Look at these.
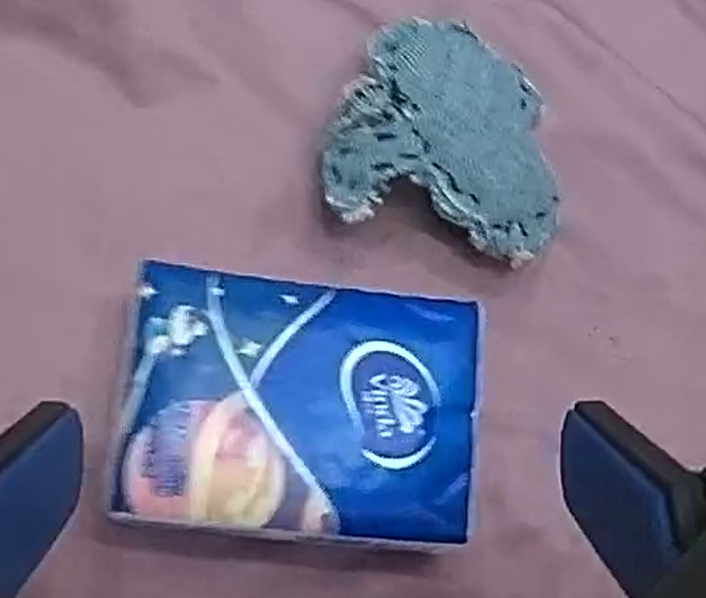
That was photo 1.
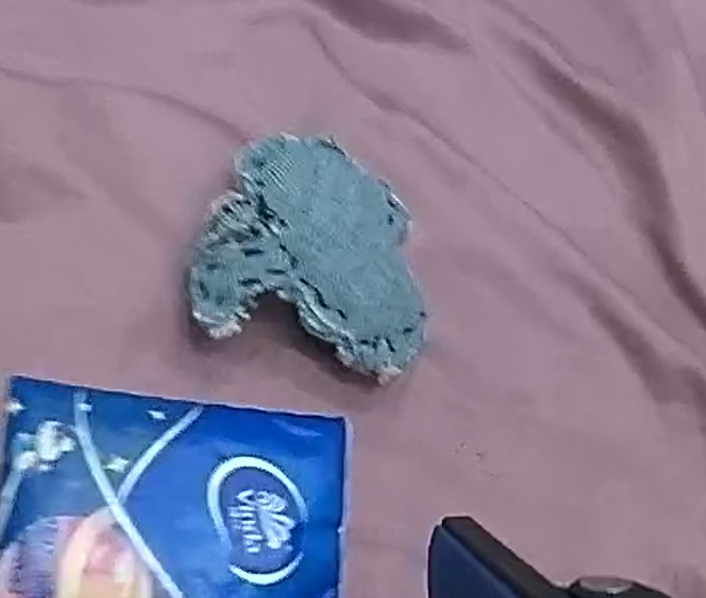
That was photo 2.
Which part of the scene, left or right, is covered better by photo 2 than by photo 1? right
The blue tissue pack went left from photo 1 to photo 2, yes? yes
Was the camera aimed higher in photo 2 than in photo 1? yes
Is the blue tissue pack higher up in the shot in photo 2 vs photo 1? no
